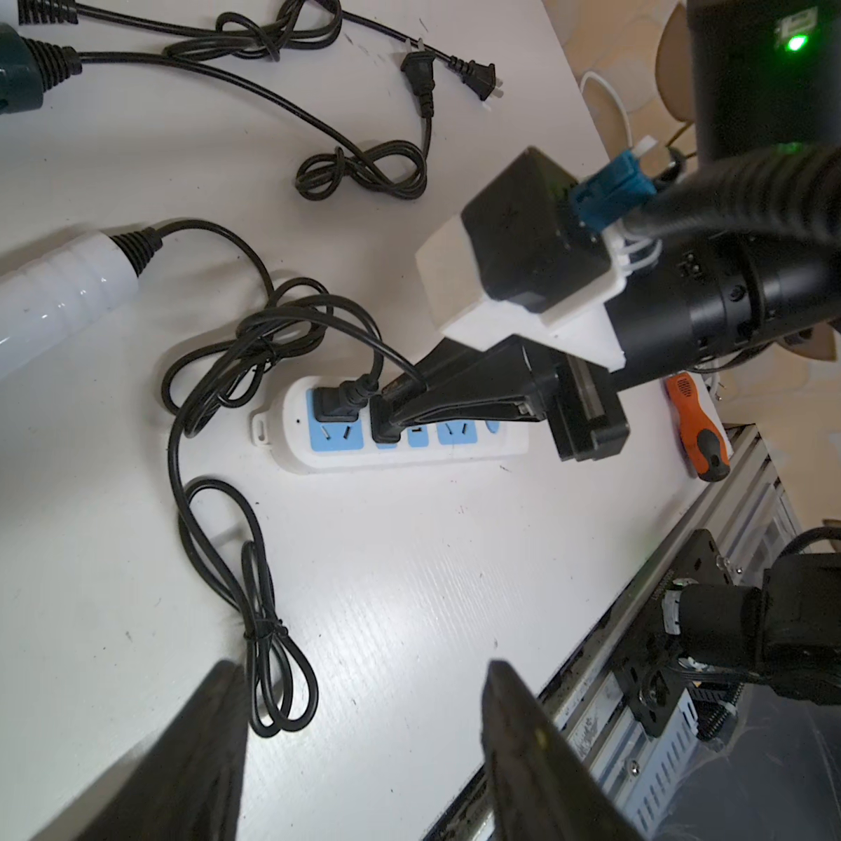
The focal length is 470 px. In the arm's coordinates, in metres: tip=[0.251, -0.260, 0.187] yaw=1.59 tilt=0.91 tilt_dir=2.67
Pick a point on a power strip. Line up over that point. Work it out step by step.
Power strip: at (308, 445)
Spot straight below the gripper: (190, 622)
Gap right in the picture ≈ 0.050 m
Gap up in the picture ≈ 0.086 m
Picture right, in the arm's axes = (cos(yaw), sin(yaw)) = (cos(1.59), sin(1.59)) = (-0.019, 1.000)
Picture up, in the arm's axes = (-sin(yaw), cos(yaw)) = (-1.000, -0.019)
Move = gap right × picture right + gap up × picture up = 0.050 × (-0.019, 1.000) + 0.086 × (-1.000, -0.019) = (-0.087, 0.048) m
New position = tip + move = (0.251, -0.260) + (-0.087, 0.048) = (0.164, -0.212) m
Distance to move = √((-0.087)² + 0.048²) = 0.099 m
Lined up to begin with (within 0.02 m)? 0.099 ≥ 0.02, so no
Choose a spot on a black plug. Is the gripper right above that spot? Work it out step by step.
Black plug: at (415, 65)
Spot straight below the gripper: (190, 622)
Gap right in the picture ≈ 0.132 m
Gap up in the picture ≈ 0.398 m
Picture right, in the arm's axes = (cos(yaw), sin(yaw)) = (cos(1.59), sin(1.59)) = (-0.019, 1.000)
Picture up, in the arm's axes = (-sin(yaw), cos(yaw)) = (-1.000, -0.019)
Move = gap right × picture right + gap up × picture up = 0.132 × (-0.019, 1.000) + 0.398 × (-1.000, -0.019) = (-0.401, 0.124) m
New position = tip + move = (0.251, -0.260) + (-0.401, 0.124) = (-0.150, -0.136) m
Distance to move = √((-0.401)² + 0.124²) = 0.420 m
Lined up (within 0.02 m)? 0.420 ≥ 0.02, so no
